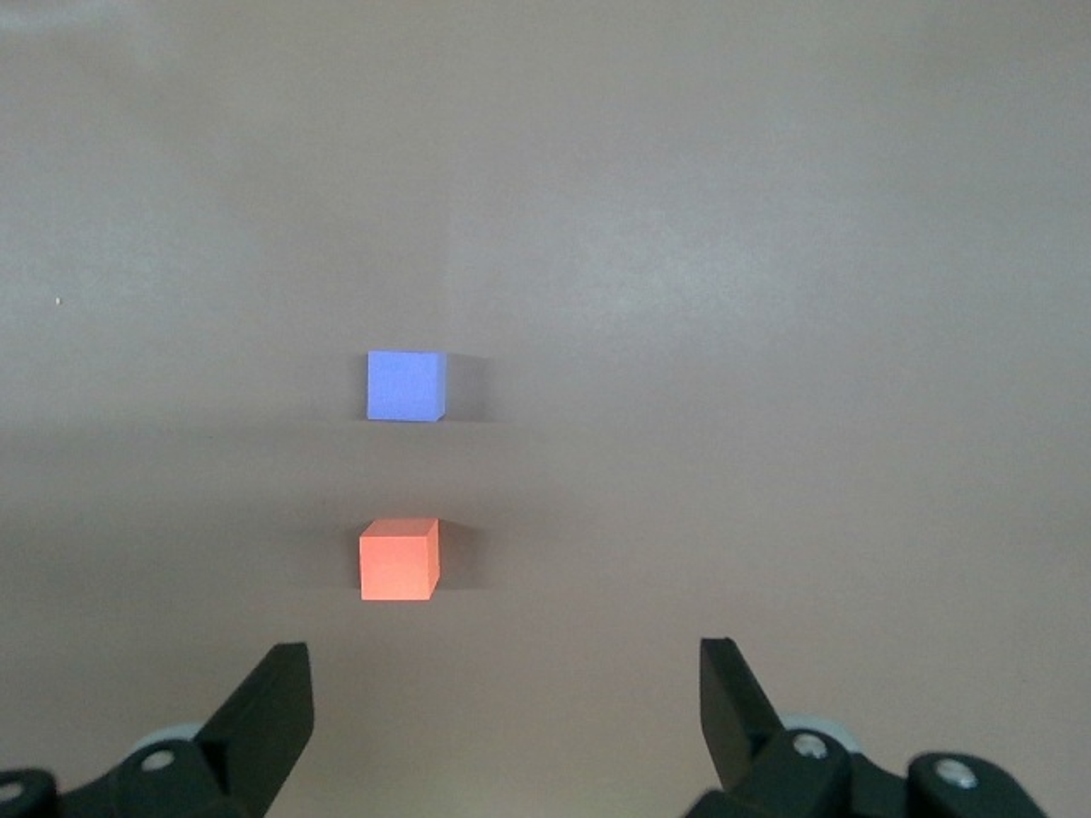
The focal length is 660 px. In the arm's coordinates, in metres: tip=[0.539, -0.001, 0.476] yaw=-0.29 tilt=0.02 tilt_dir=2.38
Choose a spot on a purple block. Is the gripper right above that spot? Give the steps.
Purple block: at (404, 384)
Spot straight below the gripper: (544, 420)
Error right in the image ≈ -0.120 m
Error up in the image ≈ 0.040 m
Image right, in the arm's axes = (cos(yaw), sin(yaw)) = (cos(-0.29), sin(-0.29)) = (0.958, -0.286)
Image up, in the arm's axes = (-sin(yaw), cos(yaw)) = (0.286, 0.958)
Move = error right × image right + error up × image up = -0.120 × (0.958, -0.286) + 0.040 × (0.286, 0.958) = (-0.104, 0.073) m
Target = tip + move = (0.539, -0.001) + (-0.104, 0.073) = (0.435, 0.072) m
Distance to move = √((-0.104)² + 0.073²) = 0.127 m
Lined up (within 0.02 m)? 0.127 ≥ 0.02, so no
